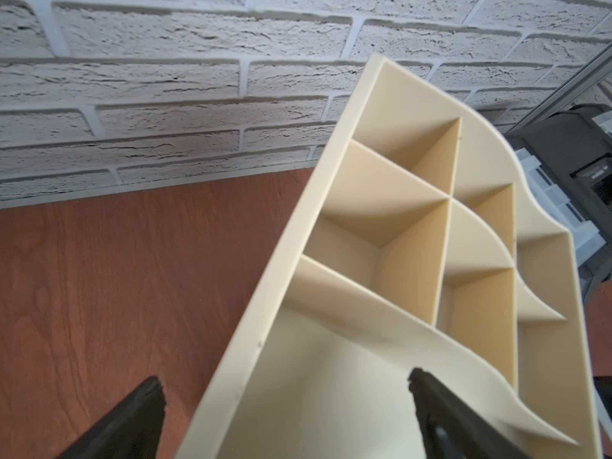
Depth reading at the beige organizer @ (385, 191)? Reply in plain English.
Its depth is about 134 millimeters.
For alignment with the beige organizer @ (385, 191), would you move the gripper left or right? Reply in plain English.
Right for the beige organizer @ (385, 191).
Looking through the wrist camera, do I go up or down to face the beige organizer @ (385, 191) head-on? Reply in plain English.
Direction: up.
